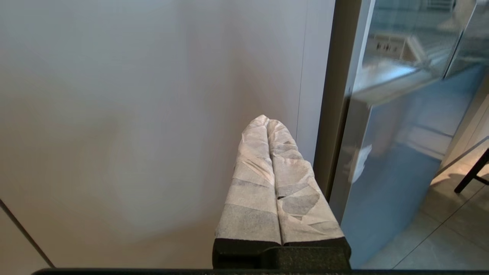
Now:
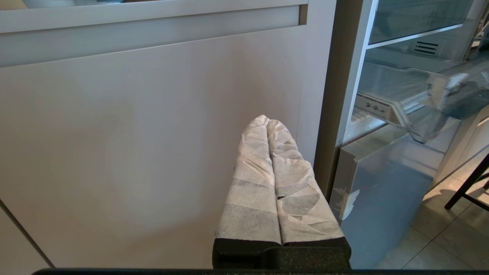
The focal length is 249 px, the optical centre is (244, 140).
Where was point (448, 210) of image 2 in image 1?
[458, 193]
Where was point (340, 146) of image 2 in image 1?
[350, 96]
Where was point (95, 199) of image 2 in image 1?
[50, 117]
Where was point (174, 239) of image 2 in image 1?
[157, 190]
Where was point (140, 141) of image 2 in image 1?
[107, 43]
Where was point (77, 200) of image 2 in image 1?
[25, 114]
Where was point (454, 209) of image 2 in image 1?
[464, 192]
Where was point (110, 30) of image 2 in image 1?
out of view
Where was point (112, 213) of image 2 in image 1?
[76, 141]
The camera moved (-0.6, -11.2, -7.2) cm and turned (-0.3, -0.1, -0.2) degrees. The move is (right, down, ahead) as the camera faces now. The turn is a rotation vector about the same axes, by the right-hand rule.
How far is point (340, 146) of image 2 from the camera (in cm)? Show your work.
Match in image 1: (350, 96)
Lens distortion: small
With the camera's turn undone = (350, 96) rotated by (0.3, 0.1, 0.2) degrees = (351, 95)
Disparity in y = 95 − 146 = -51 px
Pixels from centre = 95 − 140 = -45 px
Depth = (focal length × move down − pixels from centre × move ahead) ÷ disparity = (249 × (-11.2) − (-45) × (-7.2)) ÷ (-51) = (-2788.8 − 324) ÷ (-51) = -3112.8 ÷ (-51) = 61.0 cm
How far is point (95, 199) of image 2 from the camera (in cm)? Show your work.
Match in image 1: (50, 117)
Lens distortion: small
With the camera's turn undone = (50, 117) rotated by (0.3, 0.1, 0.2) degrees = (51, 115)
Disparity in y = 115 − 199 = -84 px
Pixels from centre = 115 − 140 = -25 px
Depth = (focal length × move down − pixels from centre × move ahead) ÷ disparity = (249 × (-11.2) − (-25) × (-7.2)) ÷ (-84) = (-2788.8 − 180) ÷ (-84) = -2968.8 ÷ (-84) = 35.3 cm
